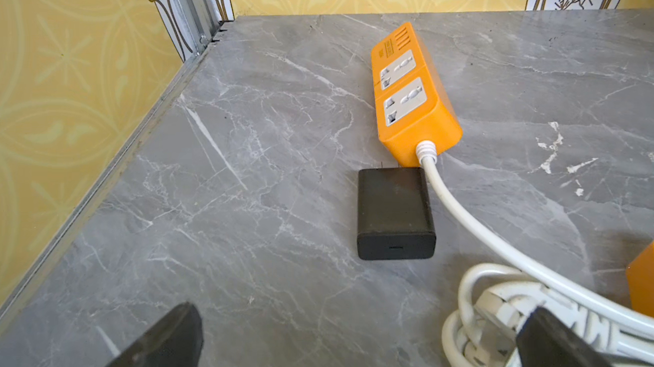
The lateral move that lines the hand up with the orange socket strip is 43 mm to the right.
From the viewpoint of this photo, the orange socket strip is 250 mm away.
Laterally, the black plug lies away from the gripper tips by 24 mm to the right.
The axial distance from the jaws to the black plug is 101 mm.
